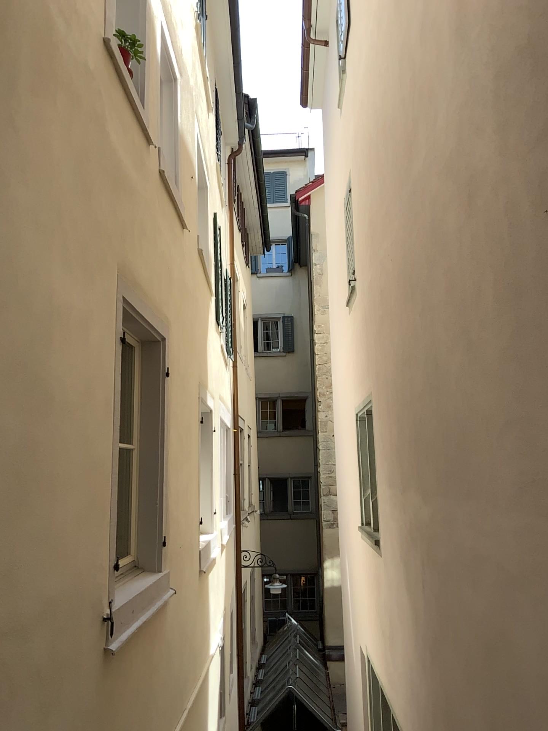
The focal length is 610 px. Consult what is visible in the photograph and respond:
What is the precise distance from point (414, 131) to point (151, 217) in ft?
5.47

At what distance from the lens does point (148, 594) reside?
3.44 m

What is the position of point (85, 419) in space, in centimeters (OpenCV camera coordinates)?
(-80, 24, 257)

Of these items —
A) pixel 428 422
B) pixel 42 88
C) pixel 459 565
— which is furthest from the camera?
pixel 428 422

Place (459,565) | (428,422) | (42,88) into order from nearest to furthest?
(42,88), (459,565), (428,422)

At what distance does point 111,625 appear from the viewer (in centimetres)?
294

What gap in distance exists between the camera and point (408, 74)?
3527mm

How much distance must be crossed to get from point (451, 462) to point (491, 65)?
5.62ft

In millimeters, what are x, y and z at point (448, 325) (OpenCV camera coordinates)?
(821, -180, 2895)

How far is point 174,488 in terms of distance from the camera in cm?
442

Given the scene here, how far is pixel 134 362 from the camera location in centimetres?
403

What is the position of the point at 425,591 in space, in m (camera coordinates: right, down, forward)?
(0.88, 1.33, 3.57)

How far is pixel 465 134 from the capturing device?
2.52 m

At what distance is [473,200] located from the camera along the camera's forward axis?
95.8 inches

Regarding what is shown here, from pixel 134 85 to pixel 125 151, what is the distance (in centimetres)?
46

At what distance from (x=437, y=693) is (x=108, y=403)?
2342 mm

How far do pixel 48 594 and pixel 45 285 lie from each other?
3.53 ft

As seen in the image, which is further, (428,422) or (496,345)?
(428,422)

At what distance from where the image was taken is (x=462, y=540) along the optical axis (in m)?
2.78

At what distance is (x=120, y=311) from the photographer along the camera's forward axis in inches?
130

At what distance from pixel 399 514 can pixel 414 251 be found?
1891mm

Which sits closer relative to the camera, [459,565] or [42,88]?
[42,88]
